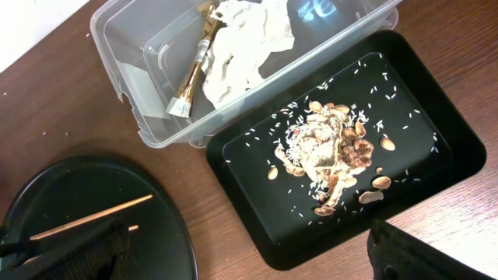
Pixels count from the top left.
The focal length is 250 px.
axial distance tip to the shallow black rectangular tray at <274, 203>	0.204 metres
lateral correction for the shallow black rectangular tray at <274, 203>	Right
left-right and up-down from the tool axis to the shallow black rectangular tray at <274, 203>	0.036 metres to the right, 0.149 metres down
